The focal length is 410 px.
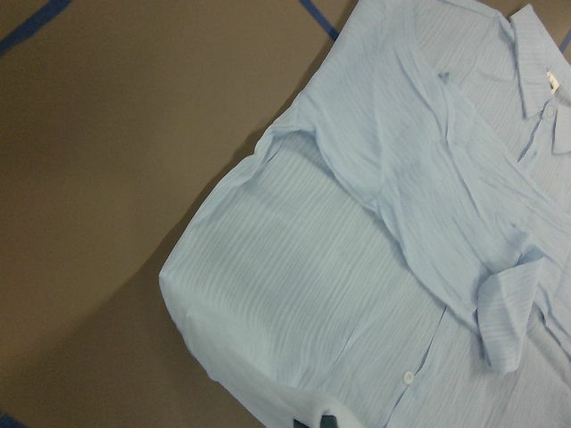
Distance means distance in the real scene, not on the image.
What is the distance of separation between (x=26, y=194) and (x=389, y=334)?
12.81 inches

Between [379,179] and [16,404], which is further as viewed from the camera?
[379,179]

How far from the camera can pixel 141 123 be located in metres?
0.314

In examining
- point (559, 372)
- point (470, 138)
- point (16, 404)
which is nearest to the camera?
point (16, 404)

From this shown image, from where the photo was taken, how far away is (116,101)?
1.010 feet

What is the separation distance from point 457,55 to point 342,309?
30.6 centimetres

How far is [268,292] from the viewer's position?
0.347 metres

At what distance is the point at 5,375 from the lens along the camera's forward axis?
0.890 ft

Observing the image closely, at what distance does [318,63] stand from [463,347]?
0.324m

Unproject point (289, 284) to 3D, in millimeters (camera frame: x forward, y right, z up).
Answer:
(356, 3, -59)

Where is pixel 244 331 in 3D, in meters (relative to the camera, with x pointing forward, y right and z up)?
(0.335, -0.034, -0.093)

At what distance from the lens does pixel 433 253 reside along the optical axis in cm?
42.8

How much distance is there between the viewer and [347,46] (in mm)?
391

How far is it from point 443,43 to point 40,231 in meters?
0.425

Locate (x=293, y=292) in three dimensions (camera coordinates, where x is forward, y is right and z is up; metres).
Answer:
(0.357, 0.006, -0.065)

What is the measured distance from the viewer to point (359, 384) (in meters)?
0.381

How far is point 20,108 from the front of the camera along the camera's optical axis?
0.282 metres

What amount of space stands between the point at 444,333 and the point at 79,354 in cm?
33.7

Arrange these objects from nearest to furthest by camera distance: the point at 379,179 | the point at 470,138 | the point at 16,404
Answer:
the point at 16,404 → the point at 379,179 → the point at 470,138

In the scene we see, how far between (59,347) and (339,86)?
312 mm

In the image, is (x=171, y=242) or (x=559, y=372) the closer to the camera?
(x=171, y=242)

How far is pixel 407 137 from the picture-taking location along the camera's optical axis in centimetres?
41.9
